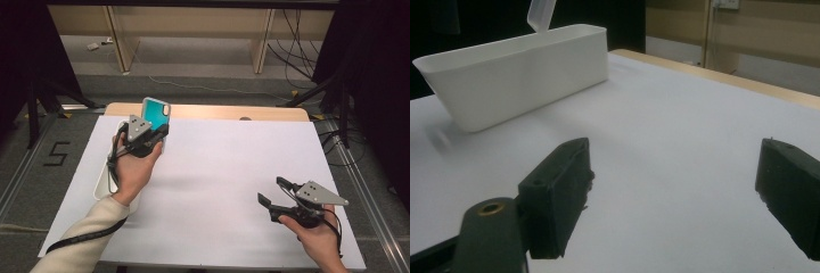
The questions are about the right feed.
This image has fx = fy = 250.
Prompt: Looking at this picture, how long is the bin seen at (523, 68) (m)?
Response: 0.256 m

